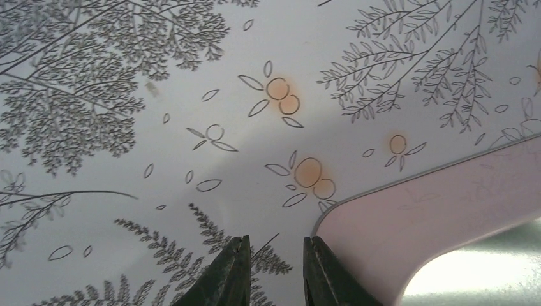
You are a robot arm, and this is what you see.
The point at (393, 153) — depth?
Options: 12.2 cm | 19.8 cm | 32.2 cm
12.2 cm

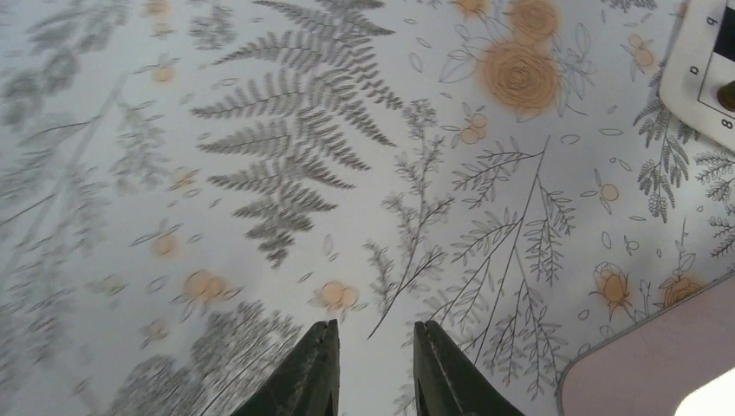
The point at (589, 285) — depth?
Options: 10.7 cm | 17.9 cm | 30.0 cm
17.9 cm

